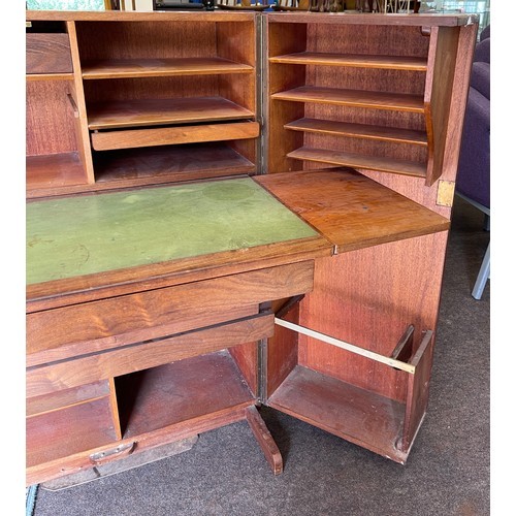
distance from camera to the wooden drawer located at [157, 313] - 1.76 m
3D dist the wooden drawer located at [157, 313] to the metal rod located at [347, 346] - 0.63 m
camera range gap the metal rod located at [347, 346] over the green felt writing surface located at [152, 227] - 0.29 m
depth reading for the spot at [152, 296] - 1.74 m
